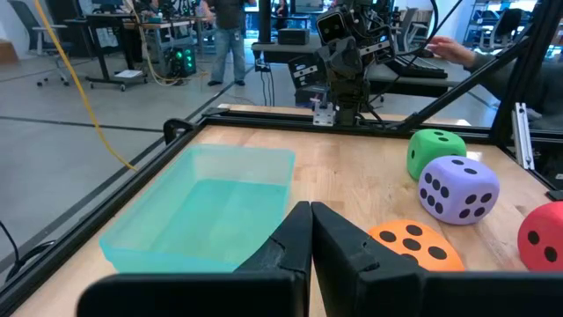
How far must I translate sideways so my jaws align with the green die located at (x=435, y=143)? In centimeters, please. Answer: Maybe 24.5 cm to the right.
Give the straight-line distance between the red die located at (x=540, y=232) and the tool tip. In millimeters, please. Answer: 369 mm, roughly.
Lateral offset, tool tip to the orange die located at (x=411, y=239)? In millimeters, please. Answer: Probably 116 mm to the right.
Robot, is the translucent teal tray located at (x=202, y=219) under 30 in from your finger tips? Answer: yep
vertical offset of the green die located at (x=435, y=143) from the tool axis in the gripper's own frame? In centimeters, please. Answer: Move the gripper 8.1 cm down.
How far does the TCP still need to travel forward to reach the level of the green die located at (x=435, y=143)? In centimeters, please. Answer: About 36.7 cm, forward only.
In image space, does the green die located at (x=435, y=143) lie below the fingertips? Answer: Nope.
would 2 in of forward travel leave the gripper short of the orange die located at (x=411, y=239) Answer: yep
